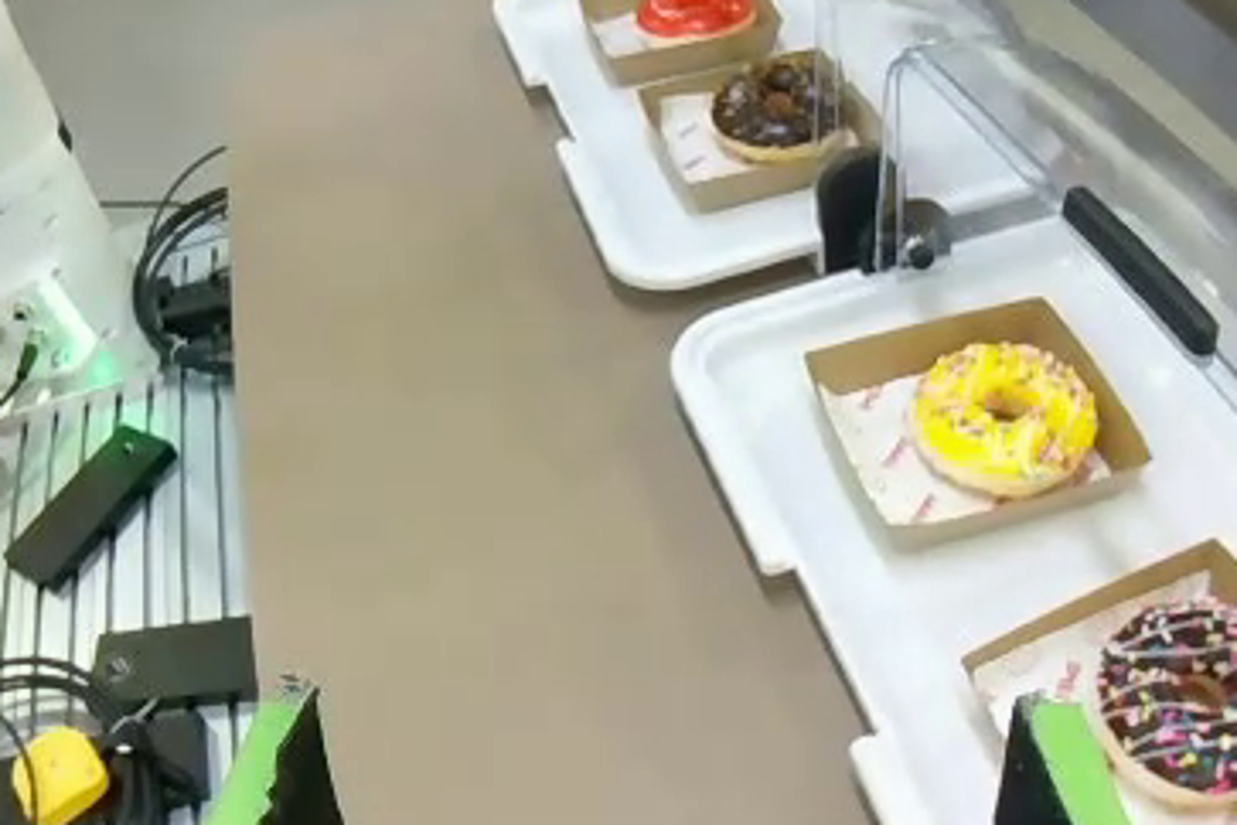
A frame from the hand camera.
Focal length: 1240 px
(1) If the image's left-right axis were kept as is, which side of the sprinkled donut located at (x=1197, y=683) would the yellow donut located at (x=1000, y=410) be on: right or left?
A. left B. right
Solution: A
(2) If a curtain were drawn across the photo starting from the left edge, would the sprinkled donut located at (x=1197, y=683) be hidden before the centre is?
A. yes B. no
Solution: B
(3) A caption banner slides in from one edge of the photo. From which edge, bottom or top, must it come to cover the yellow donut located at (x=1000, y=410) before the sprinkled donut located at (x=1197, y=683)?
A. bottom B. top
Solution: B
(4) Scanning the photo from top to bottom, which of the yellow donut located at (x=1000, y=410) or the sprinkled donut located at (x=1197, y=683) would you reach first?
A. the sprinkled donut B. the yellow donut
Solution: B
